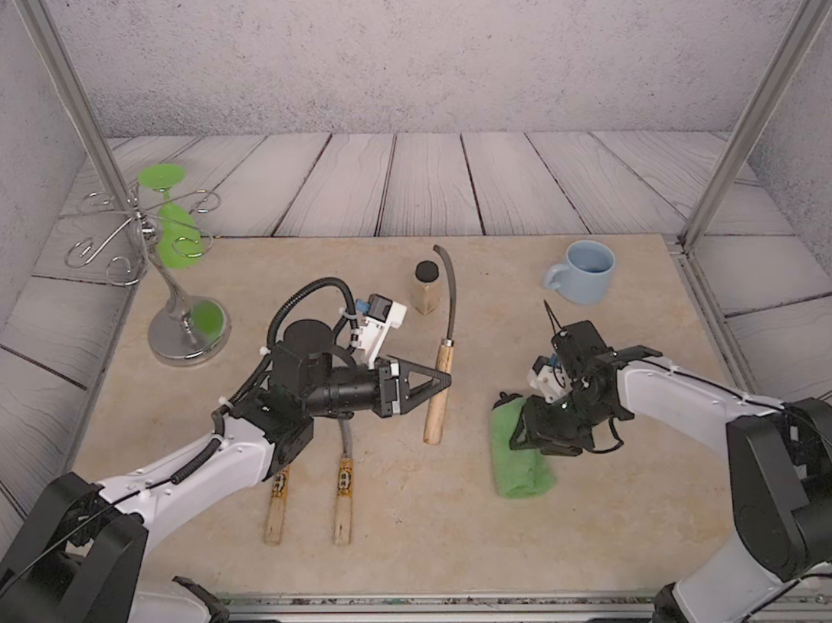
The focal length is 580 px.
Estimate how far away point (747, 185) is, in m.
1.09
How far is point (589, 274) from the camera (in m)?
1.10
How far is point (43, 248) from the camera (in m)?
0.93
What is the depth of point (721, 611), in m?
0.59
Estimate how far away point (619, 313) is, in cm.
112.1
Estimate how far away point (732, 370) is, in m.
1.05
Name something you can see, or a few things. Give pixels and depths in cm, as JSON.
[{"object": "silver metal glass rack", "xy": [185, 330], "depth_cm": 107.0}, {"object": "small jar black lid", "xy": [424, 278], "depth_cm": 105.1}]
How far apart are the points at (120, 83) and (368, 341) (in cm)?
66.2
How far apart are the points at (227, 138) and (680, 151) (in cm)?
86.6
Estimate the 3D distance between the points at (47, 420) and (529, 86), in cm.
97.9
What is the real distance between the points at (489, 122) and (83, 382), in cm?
87.9
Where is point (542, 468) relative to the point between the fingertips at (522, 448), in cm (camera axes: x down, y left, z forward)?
2.6, -2.5, -2.1
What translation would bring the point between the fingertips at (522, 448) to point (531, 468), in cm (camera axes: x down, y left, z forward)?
1.5, -0.1, -5.4
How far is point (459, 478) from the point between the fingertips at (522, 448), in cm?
10.9
